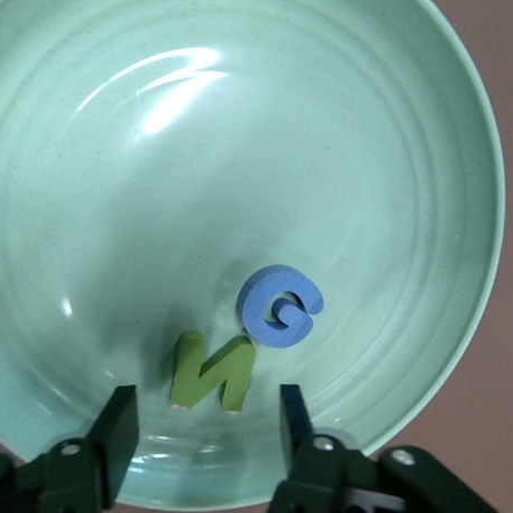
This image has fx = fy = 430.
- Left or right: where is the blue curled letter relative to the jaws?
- right
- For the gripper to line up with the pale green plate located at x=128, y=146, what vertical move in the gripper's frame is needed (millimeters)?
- 96 mm up
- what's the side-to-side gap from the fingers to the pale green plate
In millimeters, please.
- 26 mm left
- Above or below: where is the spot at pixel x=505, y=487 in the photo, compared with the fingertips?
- below
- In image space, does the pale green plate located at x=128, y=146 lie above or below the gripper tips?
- above
